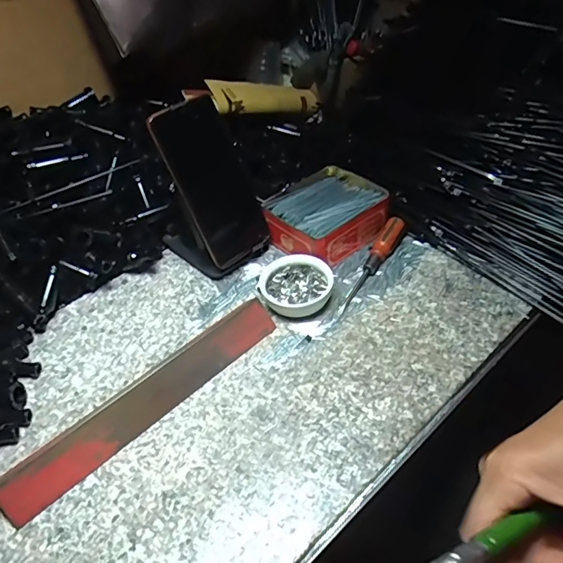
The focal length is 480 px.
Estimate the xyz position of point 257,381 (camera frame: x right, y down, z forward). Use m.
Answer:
(-0.022, 0.089, 0.429)

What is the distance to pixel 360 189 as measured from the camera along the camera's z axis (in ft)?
1.897

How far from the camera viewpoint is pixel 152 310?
0.509 metres

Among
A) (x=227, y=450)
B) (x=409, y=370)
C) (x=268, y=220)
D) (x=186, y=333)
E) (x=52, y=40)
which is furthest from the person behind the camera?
(x=52, y=40)

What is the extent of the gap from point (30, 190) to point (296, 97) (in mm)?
422

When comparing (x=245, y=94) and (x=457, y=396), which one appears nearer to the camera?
(x=457, y=396)

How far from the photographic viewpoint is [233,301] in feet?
1.663

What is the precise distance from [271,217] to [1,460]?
34.0 centimetres

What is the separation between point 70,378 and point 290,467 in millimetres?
226

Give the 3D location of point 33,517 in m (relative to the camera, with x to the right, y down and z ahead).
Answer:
(-0.183, 0.174, 0.356)

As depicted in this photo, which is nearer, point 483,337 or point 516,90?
point 483,337

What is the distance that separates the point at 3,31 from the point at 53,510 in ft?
1.835

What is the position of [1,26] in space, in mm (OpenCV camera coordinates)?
(-343, -312, 590)

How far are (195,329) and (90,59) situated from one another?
424 mm

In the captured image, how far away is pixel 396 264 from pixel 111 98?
46.5cm

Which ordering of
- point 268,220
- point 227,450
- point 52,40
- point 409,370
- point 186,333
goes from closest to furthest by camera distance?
point 227,450, point 409,370, point 186,333, point 268,220, point 52,40

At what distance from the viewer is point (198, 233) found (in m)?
0.503

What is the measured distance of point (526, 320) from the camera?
45.7 cm

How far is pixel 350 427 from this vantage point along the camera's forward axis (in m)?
0.390

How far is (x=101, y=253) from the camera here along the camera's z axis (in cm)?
54.7

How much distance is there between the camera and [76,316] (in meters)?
0.513

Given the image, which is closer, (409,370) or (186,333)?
(409,370)

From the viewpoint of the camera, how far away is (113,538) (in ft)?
1.118
